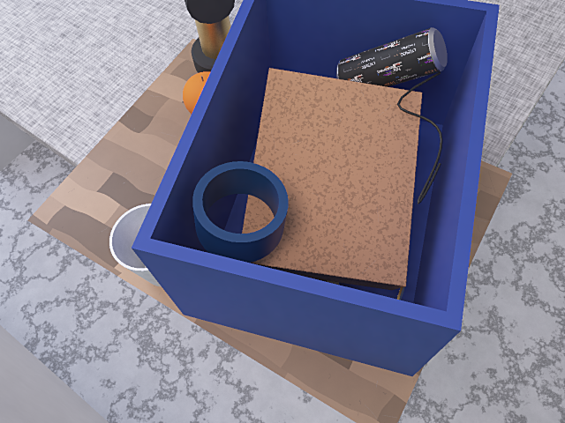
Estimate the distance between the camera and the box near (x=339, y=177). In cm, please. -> 57.3
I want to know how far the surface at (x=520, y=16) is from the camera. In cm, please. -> 88.6
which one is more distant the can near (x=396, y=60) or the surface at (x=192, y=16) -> surface at (x=192, y=16)
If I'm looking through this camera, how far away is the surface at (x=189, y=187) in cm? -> 54.0
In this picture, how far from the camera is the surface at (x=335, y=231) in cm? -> 55.9
